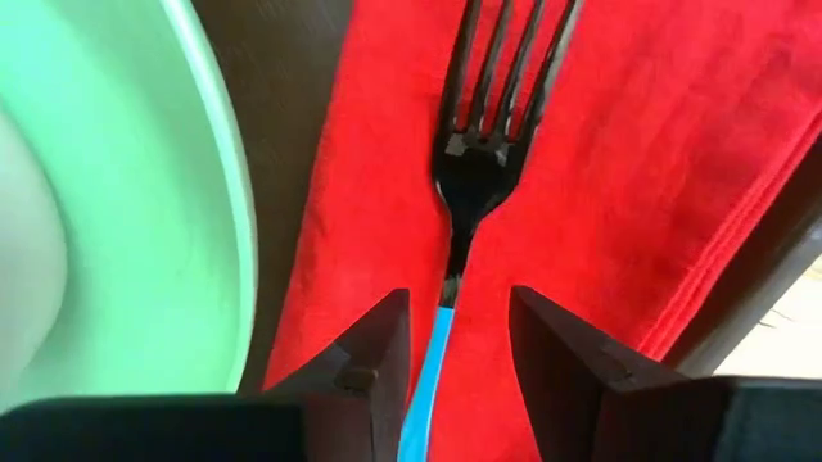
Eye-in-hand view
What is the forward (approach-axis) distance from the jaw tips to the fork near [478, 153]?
about 1.6 cm
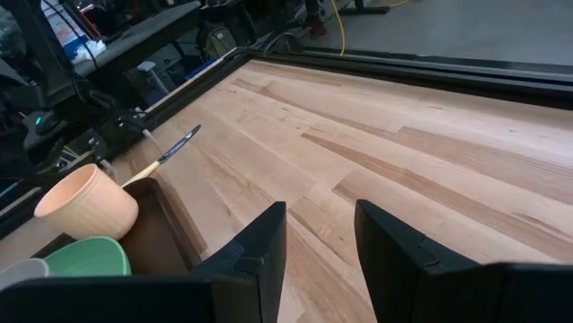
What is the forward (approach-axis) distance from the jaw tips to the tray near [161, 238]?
about 21.1 cm
